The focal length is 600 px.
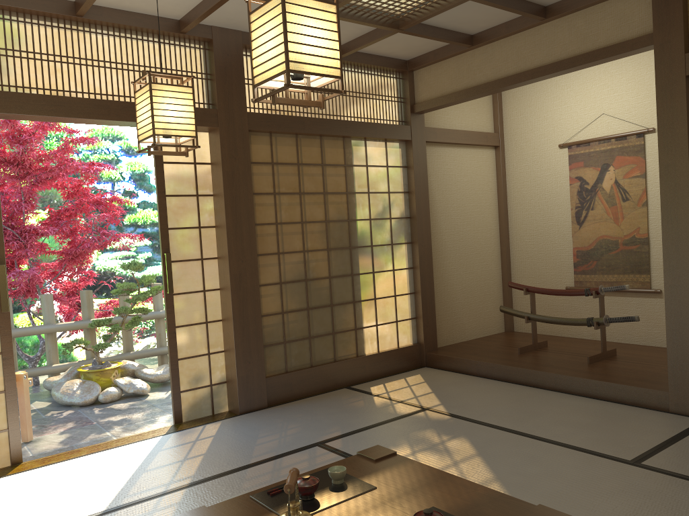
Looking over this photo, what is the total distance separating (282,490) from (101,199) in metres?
6.07

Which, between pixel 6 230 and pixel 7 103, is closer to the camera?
pixel 7 103

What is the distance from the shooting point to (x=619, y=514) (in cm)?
269

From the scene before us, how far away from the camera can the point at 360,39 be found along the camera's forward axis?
4978 mm

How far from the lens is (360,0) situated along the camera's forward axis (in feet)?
13.5

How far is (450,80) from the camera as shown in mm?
5459

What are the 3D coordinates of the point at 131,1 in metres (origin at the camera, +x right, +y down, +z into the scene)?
(-1.42, -1.72, 3.98)

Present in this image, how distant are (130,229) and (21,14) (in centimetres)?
686

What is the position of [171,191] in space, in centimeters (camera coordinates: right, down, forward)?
(-131, -51, 453)

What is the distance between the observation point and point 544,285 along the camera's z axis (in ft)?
21.0

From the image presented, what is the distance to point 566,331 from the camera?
20.4ft

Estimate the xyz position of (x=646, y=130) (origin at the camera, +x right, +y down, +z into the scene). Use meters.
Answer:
(2.73, -1.16, 5.40)

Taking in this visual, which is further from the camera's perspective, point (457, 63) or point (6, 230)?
point (6, 230)

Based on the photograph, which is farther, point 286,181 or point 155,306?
point 155,306

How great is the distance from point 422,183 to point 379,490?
398 cm

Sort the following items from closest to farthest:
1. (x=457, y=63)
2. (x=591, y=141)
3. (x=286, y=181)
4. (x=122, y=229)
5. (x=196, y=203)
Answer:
(x=196, y=203)
(x=286, y=181)
(x=457, y=63)
(x=591, y=141)
(x=122, y=229)

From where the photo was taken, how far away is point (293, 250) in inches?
199

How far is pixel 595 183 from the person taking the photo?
5.84 m

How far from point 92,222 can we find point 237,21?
354 cm

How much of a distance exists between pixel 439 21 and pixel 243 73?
160cm

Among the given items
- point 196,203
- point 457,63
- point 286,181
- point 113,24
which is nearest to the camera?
point 113,24

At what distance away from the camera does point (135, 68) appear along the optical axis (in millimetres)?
4263

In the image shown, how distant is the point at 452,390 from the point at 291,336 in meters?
1.41
